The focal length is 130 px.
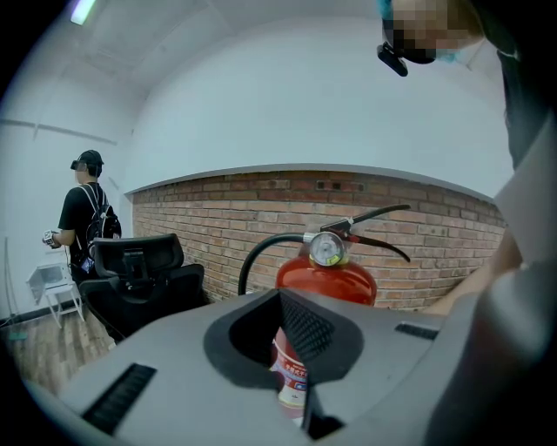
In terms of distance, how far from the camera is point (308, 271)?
13.8 cm

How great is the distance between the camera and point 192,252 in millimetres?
873

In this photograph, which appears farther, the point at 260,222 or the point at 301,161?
the point at 260,222

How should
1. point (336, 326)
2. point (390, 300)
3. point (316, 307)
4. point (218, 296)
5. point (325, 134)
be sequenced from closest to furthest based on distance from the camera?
point (336, 326) < point (316, 307) < point (325, 134) < point (390, 300) < point (218, 296)

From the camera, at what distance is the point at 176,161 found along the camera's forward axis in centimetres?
69.6

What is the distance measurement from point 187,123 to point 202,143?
0.30m

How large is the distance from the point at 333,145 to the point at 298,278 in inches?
20.44

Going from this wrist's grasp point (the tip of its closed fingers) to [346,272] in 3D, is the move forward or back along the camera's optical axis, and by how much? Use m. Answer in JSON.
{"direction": "forward", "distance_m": 0.021}

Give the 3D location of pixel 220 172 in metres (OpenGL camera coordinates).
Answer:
(-0.306, 0.278, -0.649)

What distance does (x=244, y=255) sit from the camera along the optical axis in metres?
0.74

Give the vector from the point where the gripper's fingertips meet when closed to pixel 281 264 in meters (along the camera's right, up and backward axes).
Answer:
(0.014, -0.160, -0.570)

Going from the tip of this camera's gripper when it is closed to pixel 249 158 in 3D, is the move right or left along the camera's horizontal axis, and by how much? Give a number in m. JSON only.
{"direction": "left", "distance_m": 0.134}

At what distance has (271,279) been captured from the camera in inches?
27.59

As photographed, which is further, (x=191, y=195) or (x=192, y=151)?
(x=191, y=195)

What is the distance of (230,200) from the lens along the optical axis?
0.76 metres

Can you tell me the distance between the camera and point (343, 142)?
0.43m

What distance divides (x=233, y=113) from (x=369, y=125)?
25.82 inches

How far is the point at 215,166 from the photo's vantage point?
60.2 centimetres

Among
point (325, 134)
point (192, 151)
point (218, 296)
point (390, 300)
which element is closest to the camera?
point (325, 134)

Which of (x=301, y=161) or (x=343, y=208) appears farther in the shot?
(x=343, y=208)

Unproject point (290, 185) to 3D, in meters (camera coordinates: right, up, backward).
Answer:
(0.066, 0.196, -0.649)

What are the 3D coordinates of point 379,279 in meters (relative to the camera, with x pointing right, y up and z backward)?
(0.520, -0.278, -0.536)

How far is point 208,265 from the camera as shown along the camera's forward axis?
831 millimetres

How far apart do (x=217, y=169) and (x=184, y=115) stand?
0.65 meters

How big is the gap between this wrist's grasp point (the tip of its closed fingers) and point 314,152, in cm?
51.3

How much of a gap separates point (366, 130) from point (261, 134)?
450 millimetres

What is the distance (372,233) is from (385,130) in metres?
0.47
